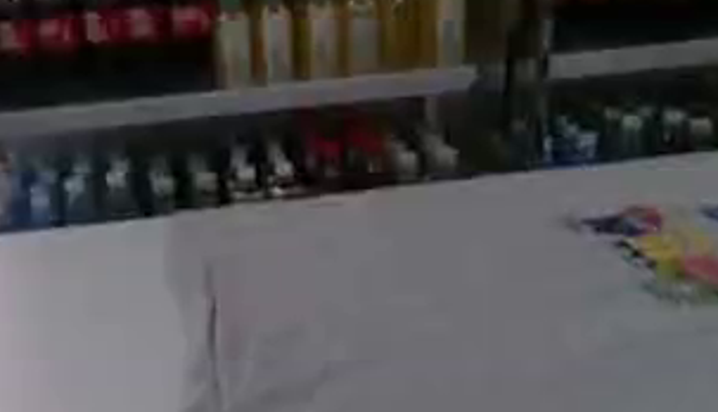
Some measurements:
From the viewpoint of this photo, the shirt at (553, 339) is 40.4 cm away.
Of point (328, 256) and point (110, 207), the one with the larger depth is point (110, 207).
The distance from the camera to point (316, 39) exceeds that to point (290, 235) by 79.1 cm.
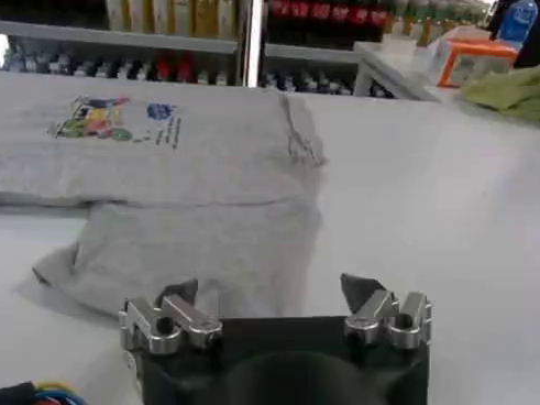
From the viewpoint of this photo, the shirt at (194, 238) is 29.0 cm away.
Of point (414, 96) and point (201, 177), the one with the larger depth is point (414, 96).
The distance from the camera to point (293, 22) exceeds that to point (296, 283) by 102.1 cm.
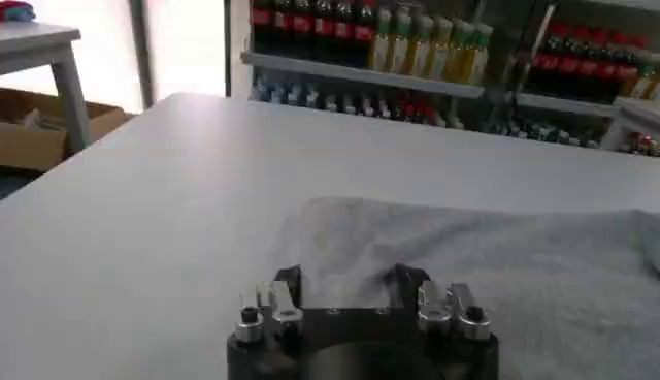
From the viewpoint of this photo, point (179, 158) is 35.2 cm away.
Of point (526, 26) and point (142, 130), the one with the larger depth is point (526, 26).
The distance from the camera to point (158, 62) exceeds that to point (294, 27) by 66.8 cm.
